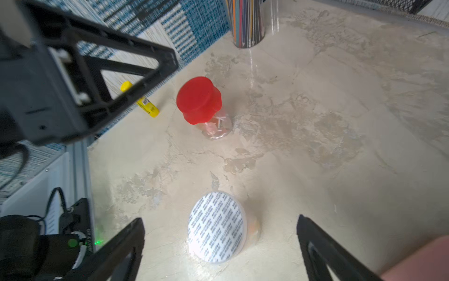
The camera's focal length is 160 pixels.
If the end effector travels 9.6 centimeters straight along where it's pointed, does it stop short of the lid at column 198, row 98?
yes
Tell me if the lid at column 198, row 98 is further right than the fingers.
no
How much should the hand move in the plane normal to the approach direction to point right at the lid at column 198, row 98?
3.7 centimeters to the left and 3.2 centimeters up
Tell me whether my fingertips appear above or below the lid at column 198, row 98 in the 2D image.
below
